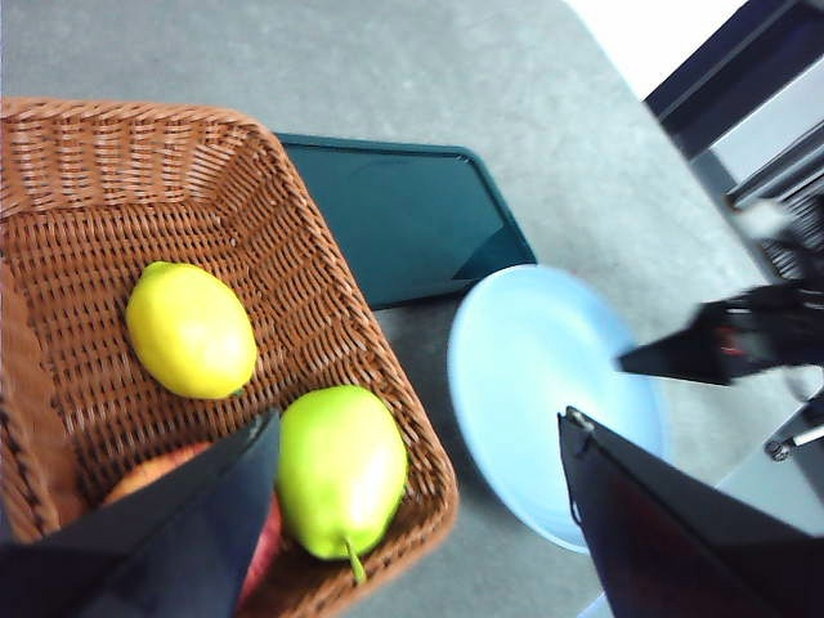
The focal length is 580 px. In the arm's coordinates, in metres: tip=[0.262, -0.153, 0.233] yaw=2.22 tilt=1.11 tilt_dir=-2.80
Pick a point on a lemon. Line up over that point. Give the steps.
Lemon: pixel (187, 321)
Spot straight below the gripper: (190, 609)
Error right in the image: about -0.044 m
Error up in the image: about 0.115 m
Image right, in the arm's axes = (cos(yaw), sin(yaw)) = (cos(2.22), sin(2.22)) = (-0.605, 0.797)
Image up, in the arm's axes = (-sin(yaw), cos(yaw)) = (-0.797, -0.605)
Move = error right * image right + error up * image up = -0.044 * (-0.605, 0.797) + 0.115 * (-0.797, -0.605) = (-0.065, -0.105) m
New position = tip + move = (0.262, -0.153) + (-0.065, -0.105) = (0.197, -0.258) m
Distance to move = sqrt((-0.065)^2 + (-0.105)^2) = 0.123 m
Lined up before moving (within 0.02 m)? 0.123 >= 0.02, so no
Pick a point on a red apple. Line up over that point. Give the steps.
Red apple: pixel (267, 554)
Spot straight below the gripper: (190, 609)
Error right in the image: about 0.018 m
Error up in the image: about 0.015 m
Image right, in the arm's axes = (cos(yaw), sin(yaw)) = (cos(2.22), sin(2.22)) = (-0.605, 0.797)
Image up, in the arm's axes = (-sin(yaw), cos(yaw)) = (-0.797, -0.605)
Move = error right * image right + error up * image up = 0.018 * (-0.605, 0.797) + 0.015 * (-0.797, -0.605) = (-0.023, 0.005) m
New position = tip + move = (0.262, -0.153) + (-0.023, 0.005) = (0.239, -0.148) m
Distance to move = sqrt((-0.023)^2 + 0.005^2) = 0.024 m
Lined up before moving (within 0.02 m)? 0.024 >= 0.02, so no
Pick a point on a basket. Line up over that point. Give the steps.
Basket: pixel (116, 187)
Spot straight below the gripper: (190, 609)
Error right in the image: about -0.101 m
Error up in the image: about 0.218 m
Image right, in the arm's axes = (cos(yaw), sin(yaw)) = (cos(2.22), sin(2.22)) = (-0.605, 0.797)
Image up, in the arm's axes = (-sin(yaw), cos(yaw)) = (-0.797, -0.605)
Move = error right * image right + error up * image up = -0.101 * (-0.605, 0.797) + 0.218 * (-0.797, -0.605) = (-0.113, -0.212) m
New position = tip + move = (0.262, -0.153) + (-0.113, -0.212) = (0.149, -0.365) m
Distance to move = sqrt((-0.113)^2 + (-0.212)^2) = 0.240 m
Lined up before moving (within 0.02 m)? 0.240 >= 0.02, so no
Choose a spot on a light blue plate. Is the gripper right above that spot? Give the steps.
Light blue plate: pixel (536, 340)
Spot straight below the gripper: (190, 609)
Error right in the image: about 0.226 m
Error up in the image: about 0.220 m
Image right, in the arm's axes = (cos(yaw), sin(yaw)) = (cos(2.22), sin(2.22)) = (-0.605, 0.797)
Image up, in the arm's axes = (-sin(yaw), cos(yaw)) = (-0.797, -0.605)
Move = error right * image right + error up * image up = 0.226 * (-0.605, 0.797) + 0.220 * (-0.797, -0.605) = (-0.312, 0.047) m
New position = tip + move = (0.262, -0.153) + (-0.312, 0.047) = (-0.050, -0.106) m
Distance to move = sqrt((-0.312)^2 + 0.047^2) = 0.316 m
Lined up (within 0.02 m)? 0.316 >= 0.02, so no
